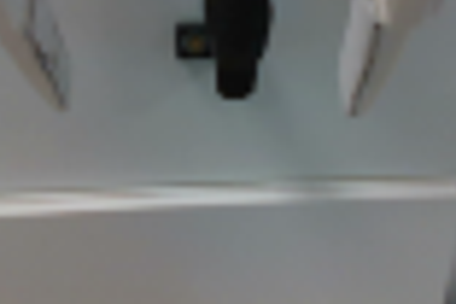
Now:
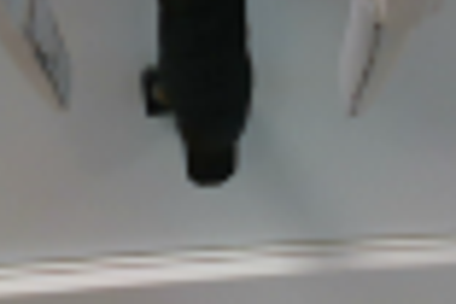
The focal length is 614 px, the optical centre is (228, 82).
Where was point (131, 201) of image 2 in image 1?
[158, 138]
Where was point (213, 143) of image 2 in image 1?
[239, 62]
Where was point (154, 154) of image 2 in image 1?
[180, 97]
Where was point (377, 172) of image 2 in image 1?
[357, 119]
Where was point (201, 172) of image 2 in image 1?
[228, 87]
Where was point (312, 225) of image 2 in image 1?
[304, 164]
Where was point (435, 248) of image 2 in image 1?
[403, 186]
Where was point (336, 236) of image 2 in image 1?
[323, 175]
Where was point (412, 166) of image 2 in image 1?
[385, 114]
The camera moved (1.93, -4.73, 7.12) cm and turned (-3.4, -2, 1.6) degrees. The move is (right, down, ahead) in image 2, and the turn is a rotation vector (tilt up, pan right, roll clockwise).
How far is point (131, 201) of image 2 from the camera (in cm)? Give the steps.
In image 1: (158, 138)
Lens distortion: small
With the camera's turn undone = (158, 138) rotated by (3.4, 2, -1.6) degrees = (181, 103)
Disparity in y = 103 - 201 = -98 px
Pixels from centre = 103 - 82 = 21 px
Depth = (focal length × move down - pixels from centre × move ahead) / disparity = (614 × (-4.73) - 21 × 7.12) / (-98) = (-2904.22 - 149.52) / (-98) = -3053.74 / (-98) = 31.2 cm
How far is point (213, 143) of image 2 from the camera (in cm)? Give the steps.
In image 1: (239, 62)
Lens distortion: small
With the camera's turn undone = (239, 62) rotated by (3.4, 2, -1.6) degrees = (259, 25)
Disparity in y = 25 - 143 = -118 px
Pixels from centre = 25 - 82 = -57 px
Depth = (focal length × move down - pixels from centre × move ahead) / disparity = (614 × (-4.73) - (-57) × 7.12) / (-118) = (-2904.22 - (-405.84)) / (-118) = -2498.38 / (-118) = 21.2 cm
